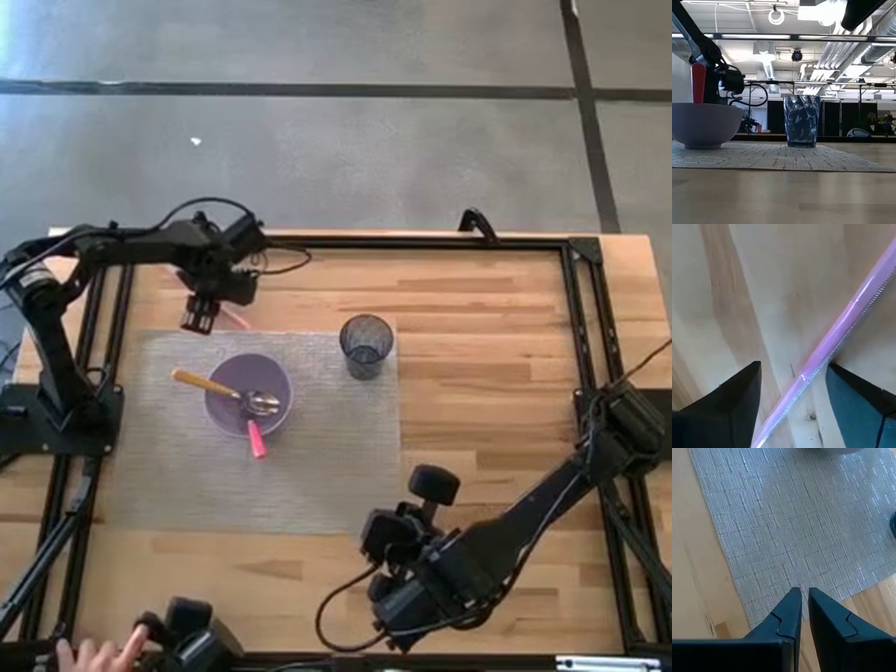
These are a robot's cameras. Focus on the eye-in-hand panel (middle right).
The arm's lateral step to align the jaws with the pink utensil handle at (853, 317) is 23 millimeters to the right.
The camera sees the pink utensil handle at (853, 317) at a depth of 90 millimeters.
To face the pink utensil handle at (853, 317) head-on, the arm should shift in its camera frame up.
